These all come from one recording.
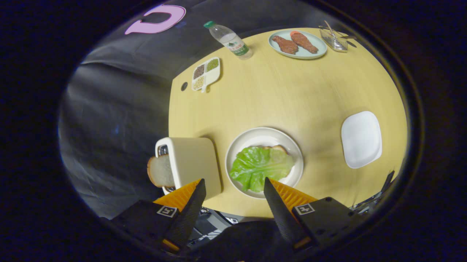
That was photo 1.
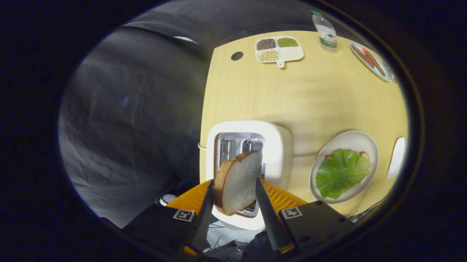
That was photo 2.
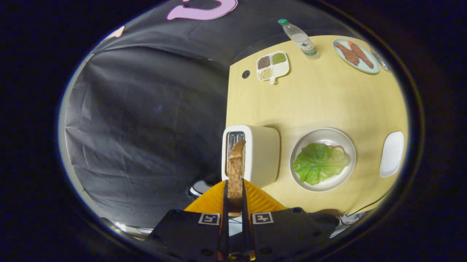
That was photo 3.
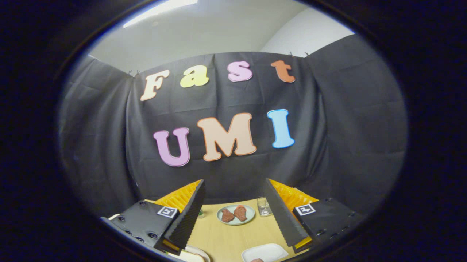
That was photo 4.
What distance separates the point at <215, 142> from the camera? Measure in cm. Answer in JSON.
{"value_cm": 79.2}

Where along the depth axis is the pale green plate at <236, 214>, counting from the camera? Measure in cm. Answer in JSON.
{"value_cm": 50.3}

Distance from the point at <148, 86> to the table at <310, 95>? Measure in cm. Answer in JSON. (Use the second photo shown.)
{"value_cm": 62.4}

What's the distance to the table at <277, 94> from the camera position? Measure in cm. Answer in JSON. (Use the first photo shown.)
{"value_cm": 30.2}

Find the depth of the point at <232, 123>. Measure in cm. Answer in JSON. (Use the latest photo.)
{"value_cm": 80.5}

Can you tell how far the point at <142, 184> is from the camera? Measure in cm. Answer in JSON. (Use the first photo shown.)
{"value_cm": 55.7}

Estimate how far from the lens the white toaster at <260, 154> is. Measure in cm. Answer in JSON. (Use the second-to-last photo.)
{"value_cm": 31.6}

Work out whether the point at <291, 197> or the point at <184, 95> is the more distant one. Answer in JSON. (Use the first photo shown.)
{"value": "point at <184, 95>"}

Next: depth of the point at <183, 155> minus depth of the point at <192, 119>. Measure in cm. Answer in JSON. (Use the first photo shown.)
{"value_cm": -19.6}

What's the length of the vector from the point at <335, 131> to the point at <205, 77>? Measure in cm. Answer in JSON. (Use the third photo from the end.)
{"value_cm": 68.4}

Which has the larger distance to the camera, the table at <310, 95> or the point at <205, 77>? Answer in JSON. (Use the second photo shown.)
{"value": "point at <205, 77>"}

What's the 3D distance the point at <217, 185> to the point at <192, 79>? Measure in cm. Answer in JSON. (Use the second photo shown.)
{"value_cm": 63.9}

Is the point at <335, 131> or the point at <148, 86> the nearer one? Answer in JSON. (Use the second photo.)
{"value": "point at <335, 131>"}

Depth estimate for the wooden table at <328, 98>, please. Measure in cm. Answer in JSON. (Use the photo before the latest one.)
{"value_cm": 27.5}

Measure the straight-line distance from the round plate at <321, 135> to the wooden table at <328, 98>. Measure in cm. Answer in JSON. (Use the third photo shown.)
{"value_cm": 14.1}

